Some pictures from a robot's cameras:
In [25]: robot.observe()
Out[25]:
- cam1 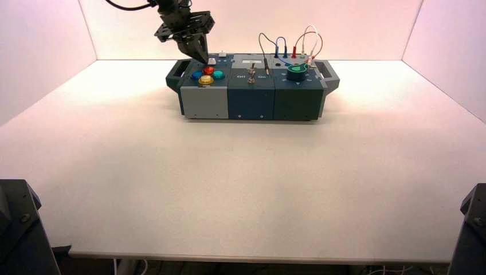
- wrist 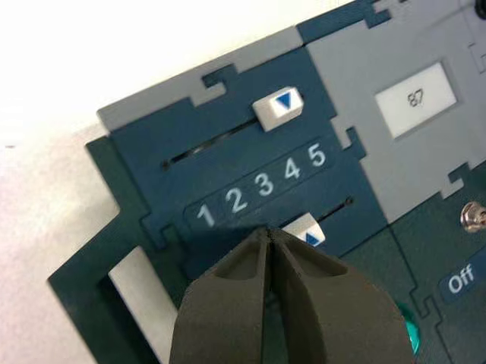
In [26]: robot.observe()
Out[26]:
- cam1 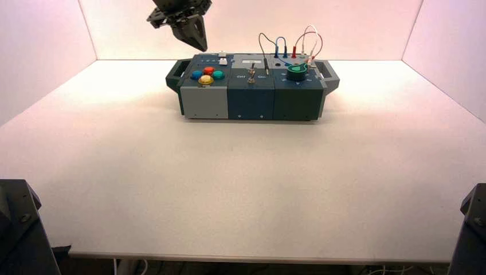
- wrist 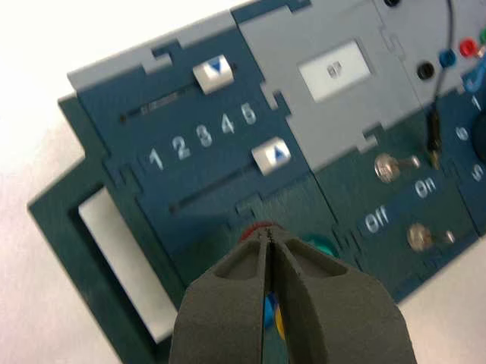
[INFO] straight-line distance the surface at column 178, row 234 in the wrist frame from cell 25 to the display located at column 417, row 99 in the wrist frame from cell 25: 14.2 cm.
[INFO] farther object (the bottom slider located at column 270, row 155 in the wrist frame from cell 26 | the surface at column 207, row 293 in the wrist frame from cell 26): The bottom slider located at column 270, row 155 in the wrist frame from cell 26.
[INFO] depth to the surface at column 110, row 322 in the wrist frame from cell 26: 17.0 cm.
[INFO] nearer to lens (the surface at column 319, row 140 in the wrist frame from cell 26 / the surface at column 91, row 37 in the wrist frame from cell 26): The surface at column 319, row 140 in the wrist frame from cell 26.
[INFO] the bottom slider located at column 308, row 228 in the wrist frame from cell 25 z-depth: 14.9 cm.
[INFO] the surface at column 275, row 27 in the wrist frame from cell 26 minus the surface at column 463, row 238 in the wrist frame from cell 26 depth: -3.4 cm.
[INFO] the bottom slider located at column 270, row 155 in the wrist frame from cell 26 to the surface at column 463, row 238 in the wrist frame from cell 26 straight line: 16.2 cm.
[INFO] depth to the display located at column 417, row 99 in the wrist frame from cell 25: 17.5 cm.
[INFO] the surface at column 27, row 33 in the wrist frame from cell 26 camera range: 24.4 cm.
